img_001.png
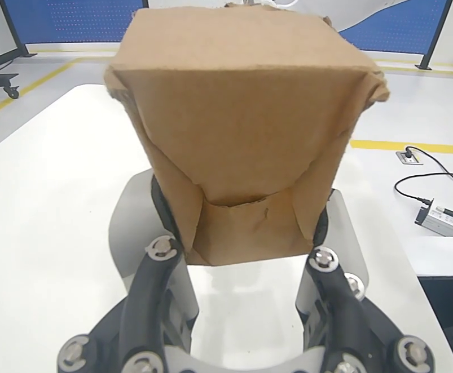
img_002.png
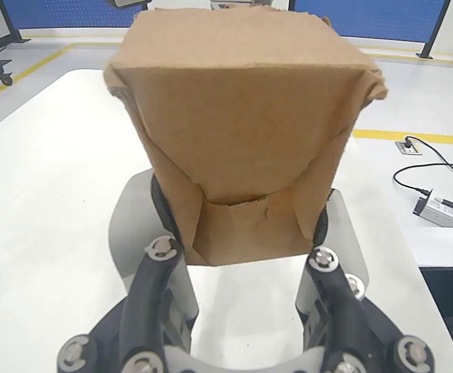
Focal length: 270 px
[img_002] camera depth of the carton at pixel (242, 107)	7 cm.
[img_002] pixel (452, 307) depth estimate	52 cm.
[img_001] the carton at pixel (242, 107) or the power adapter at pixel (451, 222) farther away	The power adapter.
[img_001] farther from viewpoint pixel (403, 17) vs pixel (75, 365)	Pixel (403, 17).
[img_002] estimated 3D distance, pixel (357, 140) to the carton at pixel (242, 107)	167 cm.
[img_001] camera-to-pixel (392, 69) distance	267 cm.
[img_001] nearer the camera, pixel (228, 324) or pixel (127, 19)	Pixel (228, 324).
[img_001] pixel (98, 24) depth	284 cm.
